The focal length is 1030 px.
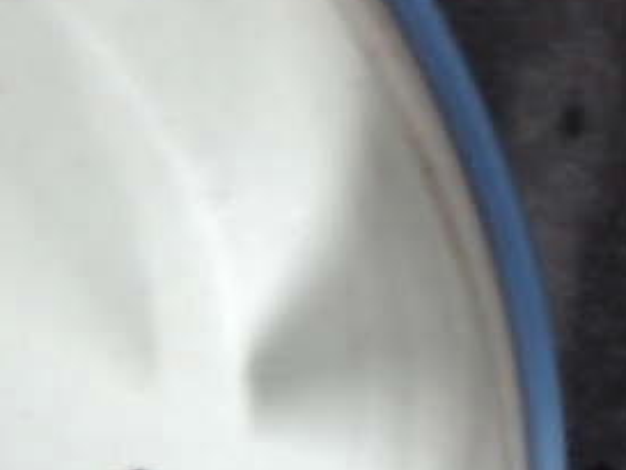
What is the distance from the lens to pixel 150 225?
135mm

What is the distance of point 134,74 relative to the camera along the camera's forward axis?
12.0 cm

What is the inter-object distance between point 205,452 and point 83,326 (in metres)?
0.025

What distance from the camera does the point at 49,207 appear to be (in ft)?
0.452

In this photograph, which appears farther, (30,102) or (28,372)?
(28,372)

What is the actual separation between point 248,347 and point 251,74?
0.144 ft

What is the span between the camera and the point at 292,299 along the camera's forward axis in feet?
0.442

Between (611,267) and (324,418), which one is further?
(324,418)

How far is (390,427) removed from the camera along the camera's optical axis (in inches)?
5.36

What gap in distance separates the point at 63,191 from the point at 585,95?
0.067m

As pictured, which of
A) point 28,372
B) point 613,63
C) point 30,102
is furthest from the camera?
point 28,372

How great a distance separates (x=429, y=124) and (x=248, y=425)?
2.23 inches

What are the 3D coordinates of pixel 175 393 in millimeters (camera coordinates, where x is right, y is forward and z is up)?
(-19, 145, -22)

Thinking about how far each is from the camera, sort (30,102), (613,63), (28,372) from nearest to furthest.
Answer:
(613,63) < (30,102) < (28,372)

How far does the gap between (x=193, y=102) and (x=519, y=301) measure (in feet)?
0.143

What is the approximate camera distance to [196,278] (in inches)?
5.42

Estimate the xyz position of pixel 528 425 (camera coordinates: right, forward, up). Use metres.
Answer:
(0.026, 0.123, -0.023)

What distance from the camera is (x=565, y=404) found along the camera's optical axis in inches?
4.97

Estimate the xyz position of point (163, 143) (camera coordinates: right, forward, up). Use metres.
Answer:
(-0.018, 0.127, 0.011)

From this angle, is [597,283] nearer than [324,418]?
Yes

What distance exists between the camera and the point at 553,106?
11.3 cm

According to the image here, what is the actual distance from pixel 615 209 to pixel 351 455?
0.051 meters

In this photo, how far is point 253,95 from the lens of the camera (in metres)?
0.112
